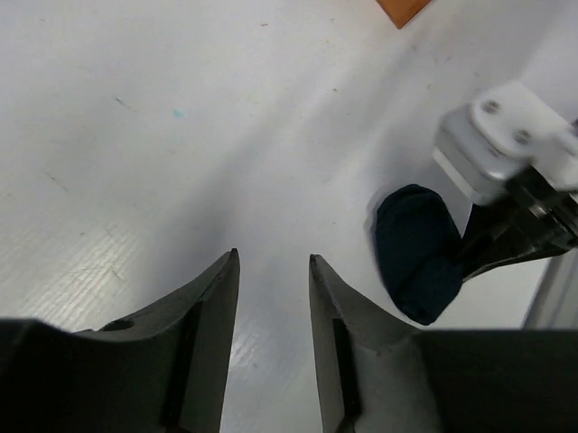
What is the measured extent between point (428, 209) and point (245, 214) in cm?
15.2

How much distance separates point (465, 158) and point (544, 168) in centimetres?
3.3

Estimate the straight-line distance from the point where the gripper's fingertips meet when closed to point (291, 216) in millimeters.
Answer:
117

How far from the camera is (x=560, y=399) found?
0.030 meters

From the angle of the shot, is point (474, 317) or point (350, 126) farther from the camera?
point (474, 317)

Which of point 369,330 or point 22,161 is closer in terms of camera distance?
point 369,330

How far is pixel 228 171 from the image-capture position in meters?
0.252

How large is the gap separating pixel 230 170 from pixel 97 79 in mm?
104

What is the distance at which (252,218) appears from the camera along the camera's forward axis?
10.00 inches

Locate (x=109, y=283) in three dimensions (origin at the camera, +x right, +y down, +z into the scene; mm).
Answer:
(-110, 40, 216)

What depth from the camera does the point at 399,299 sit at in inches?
10.93

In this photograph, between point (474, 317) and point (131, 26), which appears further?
point (474, 317)

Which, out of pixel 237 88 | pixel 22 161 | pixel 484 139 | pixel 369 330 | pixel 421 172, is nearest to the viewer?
pixel 369 330

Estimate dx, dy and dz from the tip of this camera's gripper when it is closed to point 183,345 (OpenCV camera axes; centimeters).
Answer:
(-1.6, 0.9, -7.6)

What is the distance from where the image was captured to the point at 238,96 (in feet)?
0.861

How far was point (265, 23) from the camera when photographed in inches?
10.95

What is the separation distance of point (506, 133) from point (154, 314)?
152 mm

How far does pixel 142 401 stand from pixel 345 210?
0.777 feet

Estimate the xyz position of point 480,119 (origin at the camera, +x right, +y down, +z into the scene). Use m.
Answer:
(0.084, -0.043, 0.153)

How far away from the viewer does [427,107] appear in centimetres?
32.7

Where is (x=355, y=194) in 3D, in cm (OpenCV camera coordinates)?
(5.5, -2.0, 28.7)

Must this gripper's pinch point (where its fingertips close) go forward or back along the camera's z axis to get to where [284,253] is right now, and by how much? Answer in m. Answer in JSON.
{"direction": "forward", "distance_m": 0.110}

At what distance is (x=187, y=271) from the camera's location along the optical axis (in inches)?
9.20

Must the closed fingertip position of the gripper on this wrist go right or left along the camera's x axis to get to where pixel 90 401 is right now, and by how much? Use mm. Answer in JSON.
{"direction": "left", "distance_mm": 20}

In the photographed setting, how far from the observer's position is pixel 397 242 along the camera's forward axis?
11.07 inches

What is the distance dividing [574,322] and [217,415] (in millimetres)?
405

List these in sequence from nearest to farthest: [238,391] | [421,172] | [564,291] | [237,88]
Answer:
[238,391]
[237,88]
[421,172]
[564,291]
